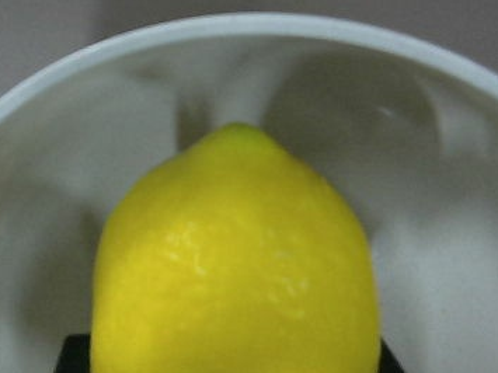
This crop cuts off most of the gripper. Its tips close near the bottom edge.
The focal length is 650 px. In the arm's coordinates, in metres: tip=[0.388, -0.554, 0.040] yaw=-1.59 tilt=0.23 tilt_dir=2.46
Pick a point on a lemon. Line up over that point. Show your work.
Lemon: at (236, 341)
Spot straight below the gripper: (231, 272)
Error right in the image ≈ 0.005 m
Error up in the image ≈ 0.027 m (as if seen from straight overhead; perspective puts the point's pixel below the landing spot)
Image right, in the arm's axes = (cos(yaw), sin(yaw)) = (cos(-1.59), sin(-1.59)) = (-0.019, -1.000)
Image up, in the arm's axes = (-sin(yaw), cos(yaw)) = (1.000, -0.019)
Move = error right · image right + error up · image up = 0.005 · (-0.019, -1.000) + 0.027 · (1.000, -0.019) = (0.027, -0.006) m
Target = tip + move = (0.388, -0.554) + (0.027, -0.006) = (0.415, -0.560) m
Length of the move = √(0.027² + (-0.006)²) = 0.028 m
Lined up already (within 0.02 m)? 0.028 ≥ 0.02, so no
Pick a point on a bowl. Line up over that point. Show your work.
Bowl: at (483, 201)
Spot straight below the gripper: (231, 272)
Error right in the image ≈ 0.063 m
Error up in the image ≈ 0.036 m
Image right, in the arm's axes = (cos(yaw), sin(yaw)) = (cos(-1.59), sin(-1.59)) = (-0.019, -1.000)
Image up, in the arm's axes = (-sin(yaw), cos(yaw)) = (1.000, -0.019)
Move = error right · image right + error up · image up = 0.063 · (-0.019, -1.000) + 0.036 · (1.000, -0.019) = (0.035, -0.064) m
Target = tip + move = (0.388, -0.554) + (0.035, -0.064) = (0.423, -0.618) m
Length of the move = √(0.035² + (-0.064)²) = 0.073 m
Lined up already (within 0.02 m)? 0.073 ≥ 0.02, so no
